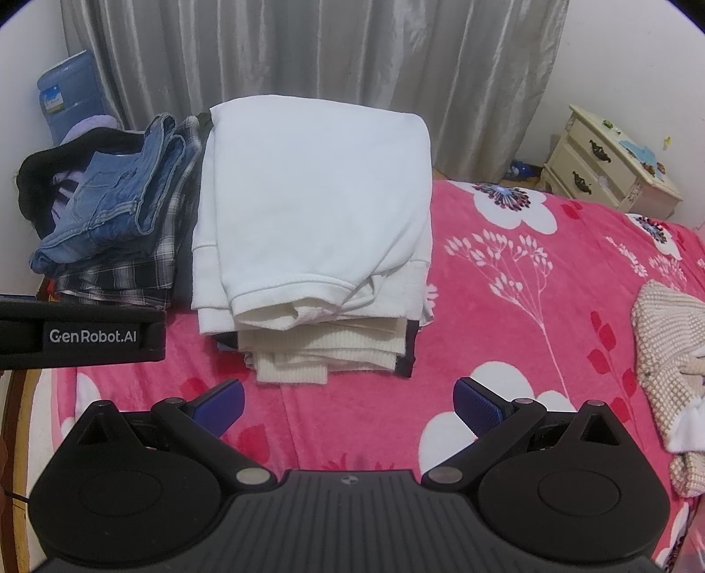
Query: What depth would a depth sensor at the camera report for the pink flowered blanket near [520, 308]?
[A] 0.749 m
[B] 0.444 m
[C] 0.263 m
Result: [B] 0.444 m
Query: the depth at the surface at [518, 208]?
[A] 5.107 m
[B] 0.567 m
[C] 2.454 m
[D] 1.179 m
Result: [B] 0.567 m
Query: At what distance from the camera does the folded white sweatshirt near [313, 202] appear?
[A] 0.615 m
[B] 0.146 m
[C] 0.299 m
Result: [C] 0.299 m
Query: I'd like the distance from the camera to the cream nightstand near [608, 172].
[A] 0.636 m
[B] 0.962 m
Result: [B] 0.962 m
Query: Guess how far the surface at [495, 109] is from the lens.
[A] 2.564 m
[B] 1.166 m
[C] 0.530 m
Result: [B] 1.166 m
Query: how far past the surface at [172, 224] is the surface at [517, 94], depth-wise
[A] 0.413 m
[B] 0.759 m
Result: [B] 0.759 m
